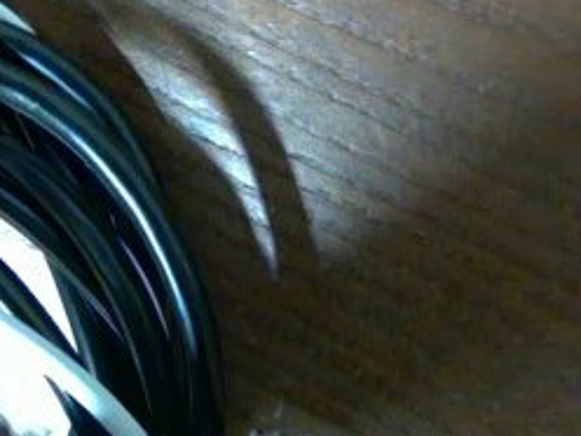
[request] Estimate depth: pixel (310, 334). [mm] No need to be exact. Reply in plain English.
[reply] Roughly 100 millimeters.
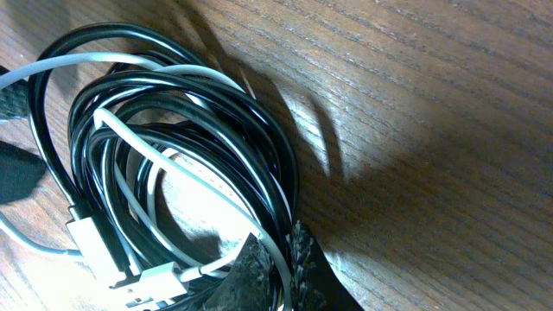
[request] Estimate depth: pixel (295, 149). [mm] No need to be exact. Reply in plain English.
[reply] Roughly 94 millimeters.
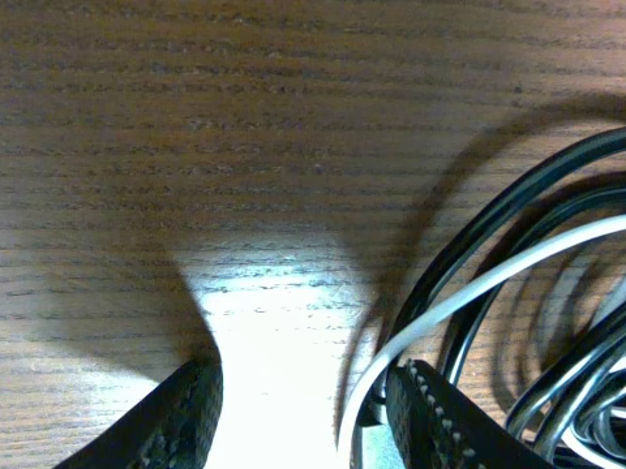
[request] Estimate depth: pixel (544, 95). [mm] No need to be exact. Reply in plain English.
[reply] Roughly 80 millimeters.
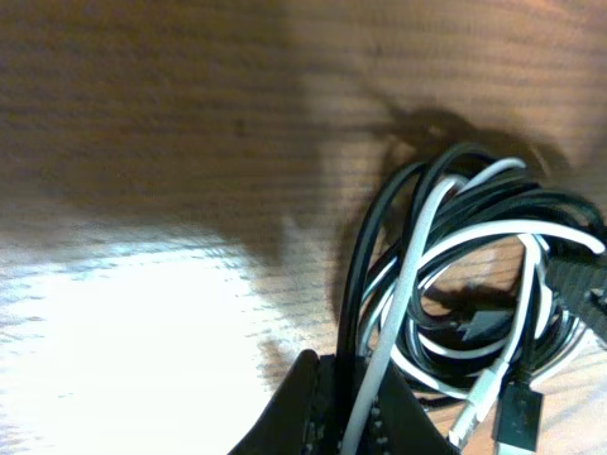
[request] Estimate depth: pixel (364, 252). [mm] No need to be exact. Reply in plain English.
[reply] Roughly 105 millimeters.
